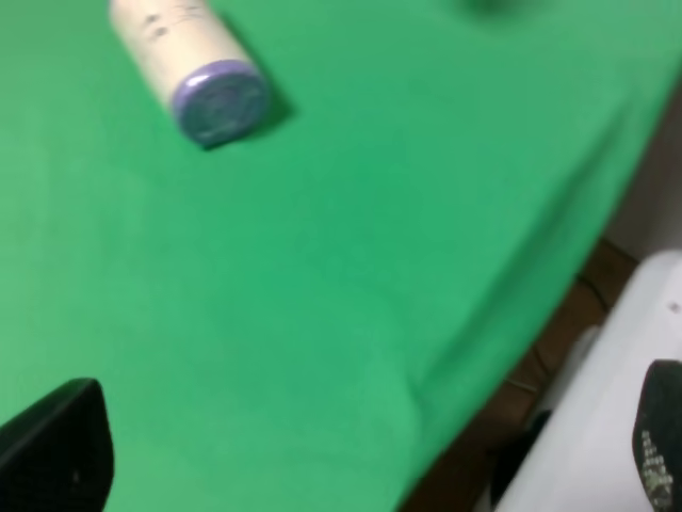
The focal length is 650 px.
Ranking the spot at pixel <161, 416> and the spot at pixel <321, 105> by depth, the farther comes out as the spot at pixel <321, 105>.
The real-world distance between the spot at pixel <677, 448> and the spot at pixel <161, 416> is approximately 296 millimeters.
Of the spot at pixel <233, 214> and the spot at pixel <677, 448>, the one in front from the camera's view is the spot at pixel <677, 448>.
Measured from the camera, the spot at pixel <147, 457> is 338 millimeters away.
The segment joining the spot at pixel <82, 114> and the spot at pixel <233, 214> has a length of 135 millimeters.
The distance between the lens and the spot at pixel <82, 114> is 450 millimeters.
